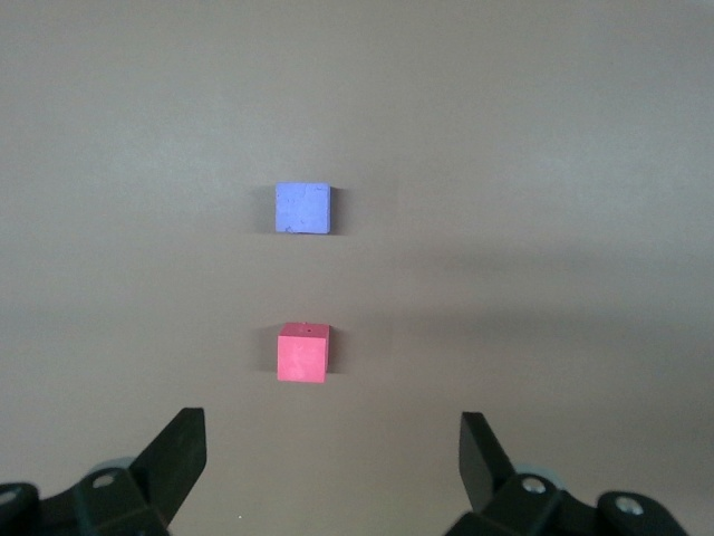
To bring the tool in line with the pinkish-red block at (304, 343), nudge it left.
In the wrist camera view, aligning the jaws with the purple block at (301, 201) takes a move of 6 cm to the left and 12 cm up.
The pinkish-red block at (304, 343) appears at a camera distance of 54 cm.
For the fingertips to be even with the purple block at (301, 201), the arm must advance 36 cm.
